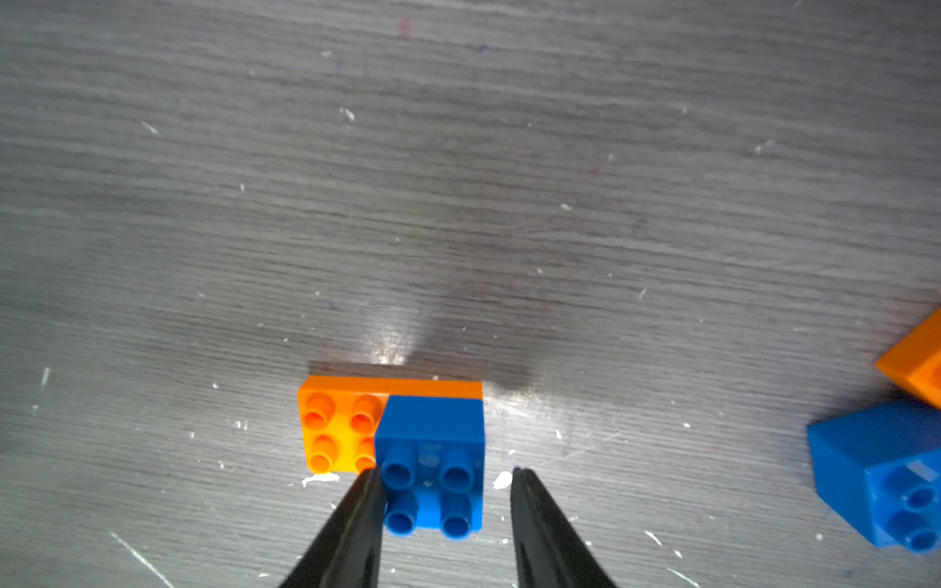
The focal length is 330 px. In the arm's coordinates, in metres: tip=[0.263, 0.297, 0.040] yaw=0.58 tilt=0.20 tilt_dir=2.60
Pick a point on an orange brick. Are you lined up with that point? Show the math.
Orange brick: pixel (341, 405)
Where the gripper would land: (461, 483)
Offset right in the picture ≈ -0.041 m
Offset up in the picture ≈ 0.012 m
Picture right, in the arm's axes = (cos(yaw), sin(yaw)) = (cos(0.58), sin(0.58)) = (0.836, 0.548)
Picture up, in the arm's axes = (-sin(yaw), cos(yaw)) = (-0.548, 0.836)
Move = offset right × picture right + offset up × picture up = -0.041 × (0.836, 0.548) + 0.012 × (-0.548, 0.836) = (-0.041, -0.012) m
Goal = tip + move = (0.263, 0.297) + (-0.041, -0.012) = (0.222, 0.285) m
Distance to move = √((-0.041)² + (-0.012)²) = 0.043 m
Lined up (within 0.02 m)? 0.043 ≥ 0.02, so no
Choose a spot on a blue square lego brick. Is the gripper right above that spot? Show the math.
Blue square lego brick: pixel (429, 433)
Where the gripper would land: (461, 483)
Offset right in the picture ≈ -0.009 m
Offset up in the picture ≈ 0.018 m
Picture right, in the arm's axes = (cos(yaw), sin(yaw)) = (cos(0.58), sin(0.58)) = (0.836, 0.548)
Picture up, in the arm's axes = (-sin(yaw), cos(yaw)) = (-0.548, 0.836)
Move = offset right × picture right + offset up × picture up = -0.009 × (0.836, 0.548) + 0.018 × (-0.548, 0.836) = (-0.017, 0.010) m
Goal = tip + move = (0.263, 0.297) + (-0.017, 0.010) = (0.246, 0.307) m
Distance to move = √((-0.017)² + 0.010²) = 0.01972 m
Lined up (within 0.02 m)? 0.01972 < 0.02, so yes
